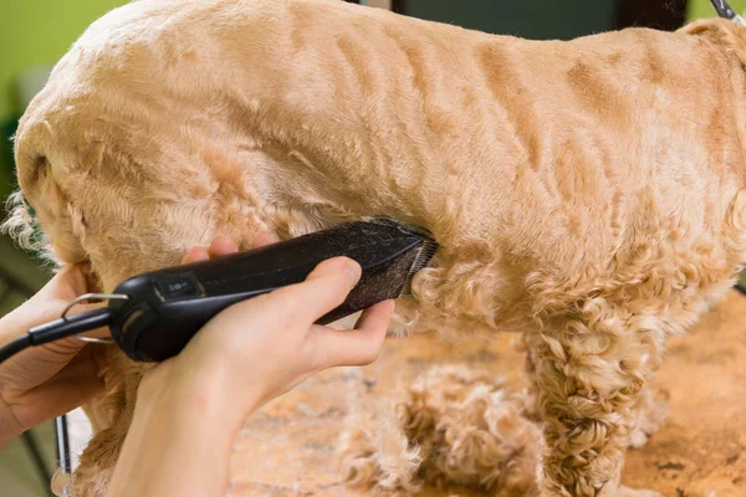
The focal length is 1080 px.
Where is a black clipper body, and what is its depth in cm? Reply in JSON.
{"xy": [257, 275], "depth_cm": 59.5}
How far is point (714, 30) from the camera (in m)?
0.825
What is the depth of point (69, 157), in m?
0.683
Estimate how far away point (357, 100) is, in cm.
72.3
